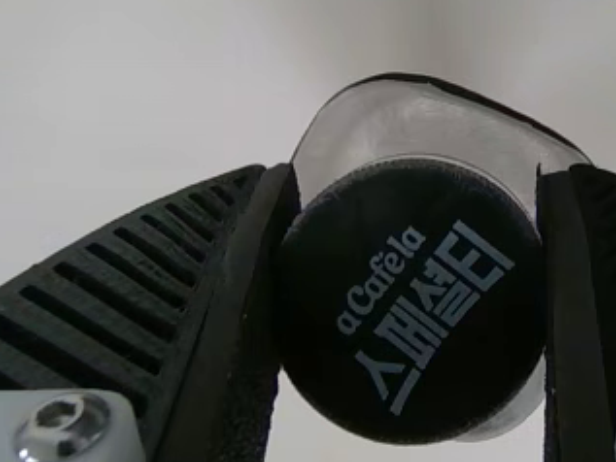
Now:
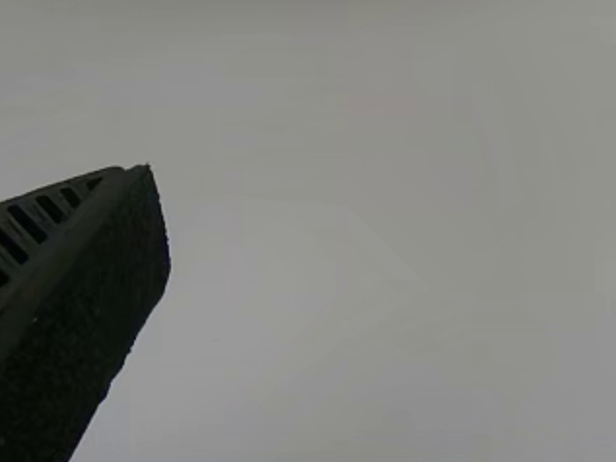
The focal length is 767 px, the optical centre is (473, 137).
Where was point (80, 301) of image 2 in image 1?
on the gripper
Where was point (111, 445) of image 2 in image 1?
out of view
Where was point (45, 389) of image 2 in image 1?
on the gripper
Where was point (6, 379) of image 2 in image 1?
on the gripper
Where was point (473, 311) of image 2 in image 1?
out of view
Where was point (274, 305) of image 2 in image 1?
out of view
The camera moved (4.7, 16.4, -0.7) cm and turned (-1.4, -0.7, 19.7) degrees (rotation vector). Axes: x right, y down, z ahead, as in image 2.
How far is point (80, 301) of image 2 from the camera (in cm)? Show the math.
Same point in image 1: it moves with the camera, so can't triangulate
Estimated depth: about 9.0 cm
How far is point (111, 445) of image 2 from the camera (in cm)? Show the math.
Same point in image 1: out of view, so can't triangulate
Estimated depth: about 31.4 cm
